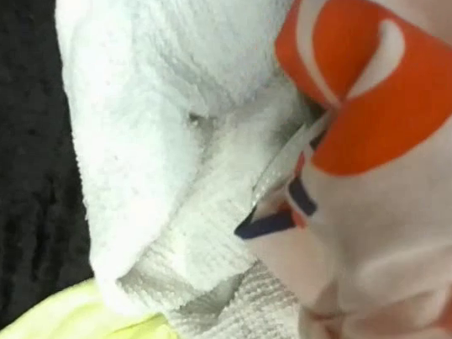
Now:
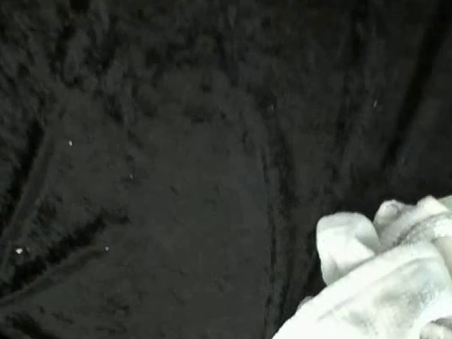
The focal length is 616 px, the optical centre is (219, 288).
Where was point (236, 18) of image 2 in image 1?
out of view
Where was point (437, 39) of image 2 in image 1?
out of view
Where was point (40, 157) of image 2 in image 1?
out of view
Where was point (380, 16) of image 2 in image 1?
out of view
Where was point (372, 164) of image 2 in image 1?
out of view
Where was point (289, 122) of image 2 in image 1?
out of view
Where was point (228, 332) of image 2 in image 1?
[14, 43]
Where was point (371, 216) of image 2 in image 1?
out of view
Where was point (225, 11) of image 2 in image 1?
out of view
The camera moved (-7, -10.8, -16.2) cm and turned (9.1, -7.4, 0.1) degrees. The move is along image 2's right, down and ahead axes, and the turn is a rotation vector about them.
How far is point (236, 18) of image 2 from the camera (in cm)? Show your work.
In image 1: out of view, so can't triangulate
Depth ~ 41.8 cm
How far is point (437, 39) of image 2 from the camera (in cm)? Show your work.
In image 1: out of view, so can't triangulate
Depth ~ 40.8 cm
